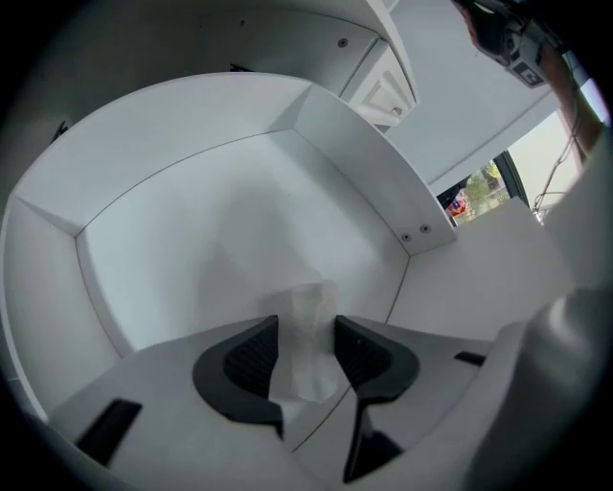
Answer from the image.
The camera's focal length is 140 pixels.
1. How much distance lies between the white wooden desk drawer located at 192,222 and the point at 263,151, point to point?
11.1 cm
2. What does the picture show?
A wrist or hand-held camera view of a gripper with black fingers holding a crumpled white item over an open, empty-looking white drawer.
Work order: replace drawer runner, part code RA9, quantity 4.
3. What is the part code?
RA9
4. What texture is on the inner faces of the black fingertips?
Ridged
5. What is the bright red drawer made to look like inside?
The drawer is white, and plain inside.
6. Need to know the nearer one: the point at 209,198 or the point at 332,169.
The point at 209,198
